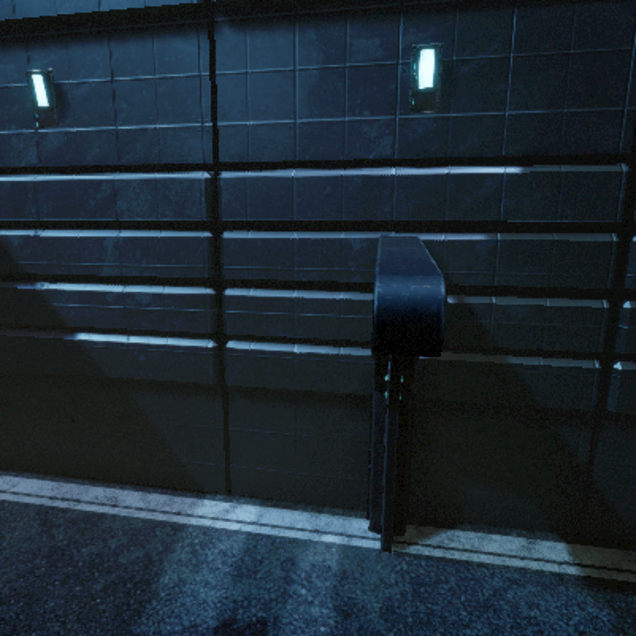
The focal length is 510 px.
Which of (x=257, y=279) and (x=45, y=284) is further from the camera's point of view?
(x=45, y=284)

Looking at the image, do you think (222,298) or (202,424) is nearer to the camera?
(222,298)

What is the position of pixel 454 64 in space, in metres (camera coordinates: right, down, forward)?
(1.89, -3.60, 7.25)

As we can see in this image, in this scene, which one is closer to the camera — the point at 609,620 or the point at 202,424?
the point at 609,620

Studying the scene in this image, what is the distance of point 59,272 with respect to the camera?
28.1ft

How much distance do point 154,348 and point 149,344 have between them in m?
0.10

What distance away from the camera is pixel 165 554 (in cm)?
804

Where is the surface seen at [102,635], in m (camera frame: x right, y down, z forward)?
(-2.86, 4.15, 6.57)

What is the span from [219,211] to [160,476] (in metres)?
5.23

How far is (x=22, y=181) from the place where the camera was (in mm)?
8221

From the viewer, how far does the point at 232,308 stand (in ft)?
27.4

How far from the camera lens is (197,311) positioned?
8.45 m

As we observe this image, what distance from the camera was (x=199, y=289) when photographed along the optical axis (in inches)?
331

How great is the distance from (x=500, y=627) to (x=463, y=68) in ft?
24.9

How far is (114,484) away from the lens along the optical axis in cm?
980

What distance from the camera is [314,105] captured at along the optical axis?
7592 mm

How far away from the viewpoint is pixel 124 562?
7.83 metres

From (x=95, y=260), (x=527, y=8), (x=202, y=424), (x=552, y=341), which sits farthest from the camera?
(x=202, y=424)

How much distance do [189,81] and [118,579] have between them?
769 centimetres

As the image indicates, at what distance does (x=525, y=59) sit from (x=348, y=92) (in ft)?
7.99

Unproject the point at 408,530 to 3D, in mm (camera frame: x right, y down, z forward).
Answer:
(1472, 3568, 8878)

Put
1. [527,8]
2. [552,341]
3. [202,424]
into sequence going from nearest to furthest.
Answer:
[527,8] < [552,341] < [202,424]

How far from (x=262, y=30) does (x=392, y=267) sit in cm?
484
